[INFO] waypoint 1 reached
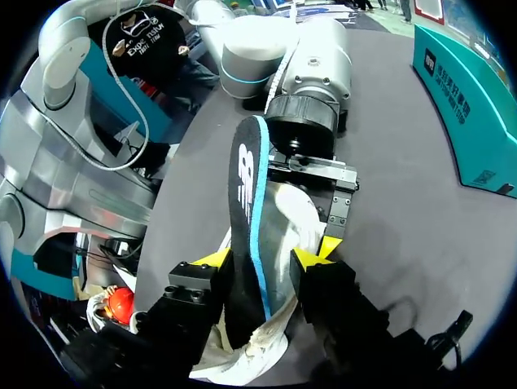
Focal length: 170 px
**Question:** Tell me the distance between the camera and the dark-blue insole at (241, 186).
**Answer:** About 116 mm.

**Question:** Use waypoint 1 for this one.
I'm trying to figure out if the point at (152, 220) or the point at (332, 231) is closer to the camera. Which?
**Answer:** The point at (332, 231).

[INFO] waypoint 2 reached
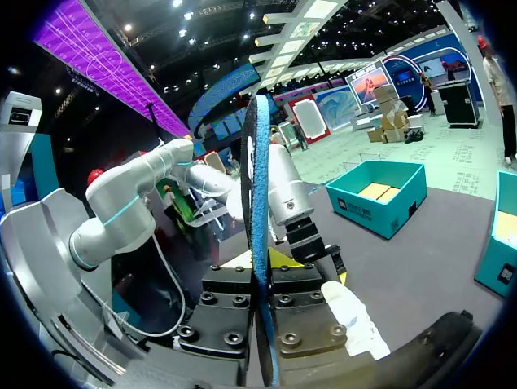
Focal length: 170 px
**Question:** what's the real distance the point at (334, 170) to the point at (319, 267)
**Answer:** About 3470 mm.

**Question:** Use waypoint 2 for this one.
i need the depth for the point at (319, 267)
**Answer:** About 517 mm.

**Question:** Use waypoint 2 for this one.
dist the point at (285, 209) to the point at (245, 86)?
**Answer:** About 8026 mm.

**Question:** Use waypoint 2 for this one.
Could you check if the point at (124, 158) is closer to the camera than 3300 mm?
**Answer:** No.

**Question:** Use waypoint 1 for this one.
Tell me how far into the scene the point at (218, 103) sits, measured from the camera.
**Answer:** About 421 mm.

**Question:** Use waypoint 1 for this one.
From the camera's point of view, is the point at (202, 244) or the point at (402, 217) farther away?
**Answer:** The point at (202, 244).

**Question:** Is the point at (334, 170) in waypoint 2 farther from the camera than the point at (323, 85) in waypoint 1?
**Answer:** Yes.

